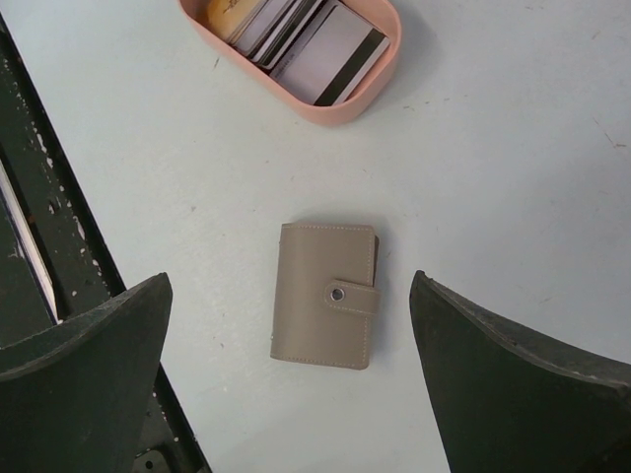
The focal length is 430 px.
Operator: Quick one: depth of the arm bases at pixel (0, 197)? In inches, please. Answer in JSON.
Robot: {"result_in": 15.3}
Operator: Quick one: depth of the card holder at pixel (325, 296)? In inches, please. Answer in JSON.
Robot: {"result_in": 12.2}
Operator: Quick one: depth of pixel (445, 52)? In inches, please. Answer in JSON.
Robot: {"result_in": 13.7}
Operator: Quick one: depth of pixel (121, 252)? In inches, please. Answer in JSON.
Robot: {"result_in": 14.5}
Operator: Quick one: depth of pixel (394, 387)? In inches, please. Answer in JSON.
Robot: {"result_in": 12.7}
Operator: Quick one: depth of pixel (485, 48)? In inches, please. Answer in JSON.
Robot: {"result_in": 13.5}
